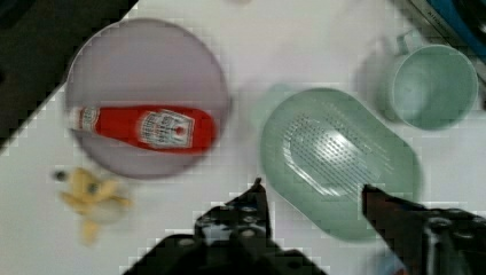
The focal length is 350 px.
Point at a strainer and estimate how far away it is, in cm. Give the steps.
Position in the image: (337, 160)
Edge pixels: (296, 208), (375, 117)
Span in the image = sqrt((375 - 296)^2 + (208 - 117)^2) = 121 px
Real span: about 17.6 cm
Depth = focal length * real span / span in the image = 350 * 17.6 / 121 = 50.9 cm
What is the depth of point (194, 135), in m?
0.481
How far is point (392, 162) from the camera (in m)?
0.522
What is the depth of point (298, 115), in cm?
53.0
